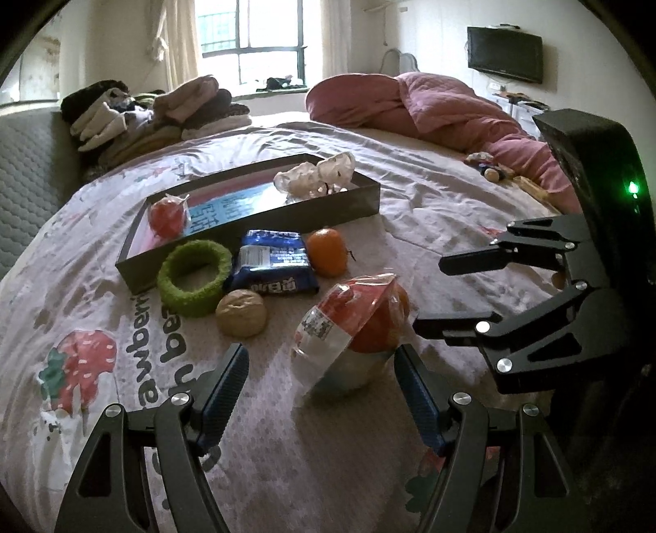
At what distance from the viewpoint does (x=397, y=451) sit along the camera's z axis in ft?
0.344

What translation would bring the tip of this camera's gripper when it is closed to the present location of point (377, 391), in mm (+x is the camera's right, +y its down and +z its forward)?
(30, 27, 1)

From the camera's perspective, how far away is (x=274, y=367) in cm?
14.6

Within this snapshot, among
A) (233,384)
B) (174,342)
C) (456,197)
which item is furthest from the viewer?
(456,197)

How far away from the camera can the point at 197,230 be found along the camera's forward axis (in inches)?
11.02

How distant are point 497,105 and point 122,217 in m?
1.554

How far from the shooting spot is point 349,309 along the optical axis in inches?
4.36

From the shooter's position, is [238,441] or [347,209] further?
[347,209]

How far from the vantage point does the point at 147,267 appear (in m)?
0.198

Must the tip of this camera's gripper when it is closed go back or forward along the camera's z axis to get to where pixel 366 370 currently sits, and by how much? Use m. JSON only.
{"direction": "back", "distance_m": 0.019}

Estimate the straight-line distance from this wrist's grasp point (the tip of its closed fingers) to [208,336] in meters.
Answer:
0.087

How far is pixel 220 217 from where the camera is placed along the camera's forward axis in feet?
0.979

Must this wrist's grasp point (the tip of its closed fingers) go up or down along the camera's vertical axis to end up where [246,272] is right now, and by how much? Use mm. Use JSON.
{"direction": "up", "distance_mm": 41}

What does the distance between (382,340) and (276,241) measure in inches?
4.89

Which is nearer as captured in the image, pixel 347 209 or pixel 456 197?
pixel 347 209

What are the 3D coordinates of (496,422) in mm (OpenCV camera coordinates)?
(58, 48, 61)

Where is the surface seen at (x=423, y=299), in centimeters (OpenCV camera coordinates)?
(7.7, 1.4, 18.7)

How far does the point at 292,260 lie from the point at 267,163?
0.309m

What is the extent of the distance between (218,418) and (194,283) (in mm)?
151

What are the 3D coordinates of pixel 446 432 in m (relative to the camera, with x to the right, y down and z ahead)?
(0.039, 0.048, 0.063)

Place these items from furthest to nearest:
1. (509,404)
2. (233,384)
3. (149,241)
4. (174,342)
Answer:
(149,241), (174,342), (509,404), (233,384)

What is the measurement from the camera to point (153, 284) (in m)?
0.209

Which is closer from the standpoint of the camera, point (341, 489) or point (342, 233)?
point (341, 489)

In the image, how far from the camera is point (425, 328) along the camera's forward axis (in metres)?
0.142

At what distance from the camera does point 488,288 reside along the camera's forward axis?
0.617 feet

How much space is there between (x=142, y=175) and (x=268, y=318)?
2.227 feet

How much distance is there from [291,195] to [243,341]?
0.187 metres
